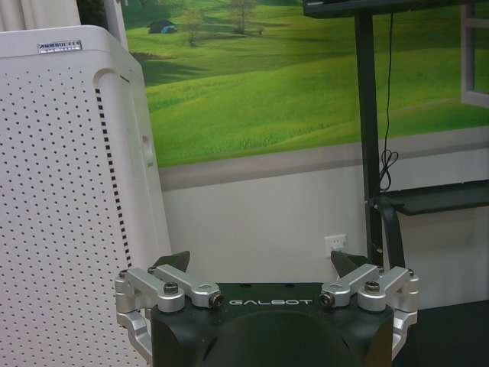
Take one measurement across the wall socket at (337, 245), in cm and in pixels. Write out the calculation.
True size ≈ 8.0 cm
Edge pixels: (325, 247), (346, 244)
Size in pixels = √((346 − 325)² + (247 − 244)²) = 21 px
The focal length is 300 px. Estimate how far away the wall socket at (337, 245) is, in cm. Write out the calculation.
Depth = focal length × true size ÷ size in pixels = 300 × 8.0 ÷ 21 = 114.3 cm
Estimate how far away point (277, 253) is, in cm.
115.0
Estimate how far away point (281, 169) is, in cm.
109.9
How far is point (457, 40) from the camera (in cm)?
107.0
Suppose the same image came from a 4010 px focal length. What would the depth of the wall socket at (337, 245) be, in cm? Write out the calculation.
Depth = focal length × true size ÷ size in pixels = 4010 × 8.0 ÷ 21 = 1527.6 cm
